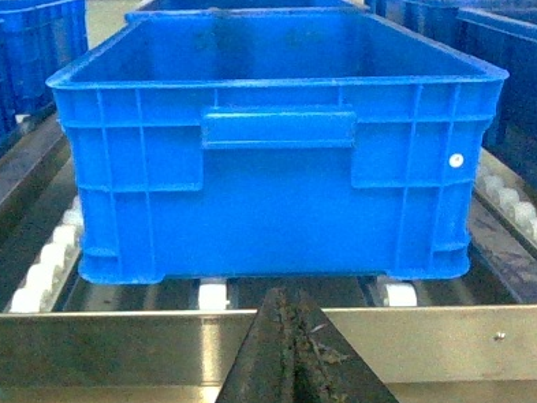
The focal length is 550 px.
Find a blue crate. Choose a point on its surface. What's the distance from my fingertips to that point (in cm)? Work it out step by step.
Where the fingertips would meet: pixel (277, 314), depth ≈ 10.1 cm
Blue crate: pixel (276, 142), depth ≈ 36.5 cm
Ahead = object depth − fingertip depth = 36.5 − 10.1 = 26.4 cm
Right of the fingertips ≈ 2.3 cm
Down from the fingertips ≈ -5.5 cm
Straight-line distance = √(ahead² + right² + down²) = √(26.4² + 2.3² + (-5.5)²) = 27.1 cm
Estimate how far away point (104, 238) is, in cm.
41.5
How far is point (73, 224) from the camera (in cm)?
56.2
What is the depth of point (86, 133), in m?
0.380
